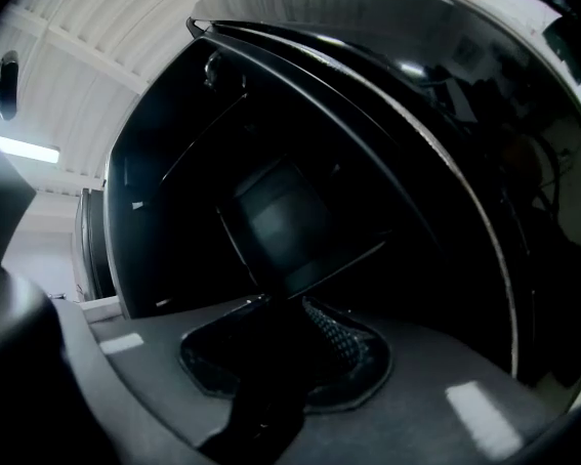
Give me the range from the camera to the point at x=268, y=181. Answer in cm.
Depth: 41.7 centimeters.

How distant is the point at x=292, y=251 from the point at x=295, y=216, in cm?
9.1 centimeters

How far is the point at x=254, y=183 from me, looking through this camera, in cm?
It's roughly 43.0 centimeters from the lens.

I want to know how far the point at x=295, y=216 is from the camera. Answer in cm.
The point at x=295, y=216 sits about 39.8 centimeters away.

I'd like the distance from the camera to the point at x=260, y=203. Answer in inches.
Roughly 16.7 inches from the viewpoint.

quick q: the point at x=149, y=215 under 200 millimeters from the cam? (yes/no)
no

